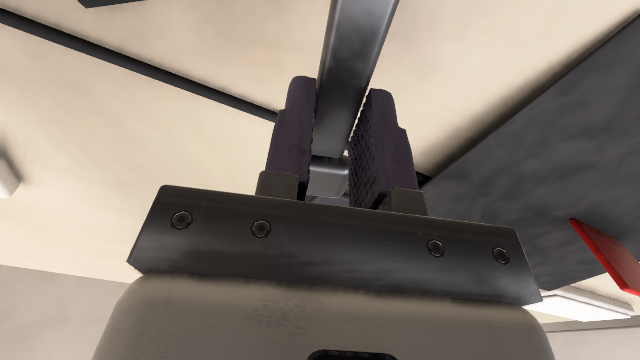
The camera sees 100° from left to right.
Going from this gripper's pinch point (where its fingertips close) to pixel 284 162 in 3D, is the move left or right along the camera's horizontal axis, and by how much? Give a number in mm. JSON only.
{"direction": "left", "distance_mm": 18}

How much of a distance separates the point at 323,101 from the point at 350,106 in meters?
0.012

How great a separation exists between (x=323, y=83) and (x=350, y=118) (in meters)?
0.022

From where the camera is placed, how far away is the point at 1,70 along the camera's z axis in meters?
0.230

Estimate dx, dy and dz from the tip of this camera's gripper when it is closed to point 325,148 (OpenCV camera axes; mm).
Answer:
(-4, 13, 17)

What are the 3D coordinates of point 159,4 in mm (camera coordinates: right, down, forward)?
(-107, -117, 182)

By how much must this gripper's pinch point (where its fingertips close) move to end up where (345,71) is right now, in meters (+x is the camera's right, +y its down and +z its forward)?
(0.003, -0.013, -0.021)

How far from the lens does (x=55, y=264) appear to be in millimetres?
723

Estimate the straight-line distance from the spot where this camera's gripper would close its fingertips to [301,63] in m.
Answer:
0.107

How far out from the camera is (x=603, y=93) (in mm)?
209

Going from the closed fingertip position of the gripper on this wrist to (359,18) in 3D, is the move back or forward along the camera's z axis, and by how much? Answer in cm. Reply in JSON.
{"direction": "back", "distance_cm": 3.7}

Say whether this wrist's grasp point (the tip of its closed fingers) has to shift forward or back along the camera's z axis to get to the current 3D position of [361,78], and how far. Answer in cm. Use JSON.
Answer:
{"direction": "back", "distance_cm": 1.9}

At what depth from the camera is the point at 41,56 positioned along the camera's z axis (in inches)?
8.56

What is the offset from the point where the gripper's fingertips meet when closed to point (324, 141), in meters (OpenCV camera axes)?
(-0.005, 0.010, 0.013)

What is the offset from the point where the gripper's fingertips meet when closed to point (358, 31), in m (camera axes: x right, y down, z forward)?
(0.006, -0.021, -0.034)

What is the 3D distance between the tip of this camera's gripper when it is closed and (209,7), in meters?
0.129

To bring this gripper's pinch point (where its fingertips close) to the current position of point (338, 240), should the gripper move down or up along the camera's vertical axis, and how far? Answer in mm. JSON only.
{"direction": "down", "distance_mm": 44}

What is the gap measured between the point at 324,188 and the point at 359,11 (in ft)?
0.318

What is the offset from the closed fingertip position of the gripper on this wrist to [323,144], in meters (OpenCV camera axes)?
(-0.005, 0.011, 0.015)

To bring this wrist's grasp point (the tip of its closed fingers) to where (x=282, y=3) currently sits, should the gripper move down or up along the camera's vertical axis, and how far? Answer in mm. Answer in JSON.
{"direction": "up", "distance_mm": 85}
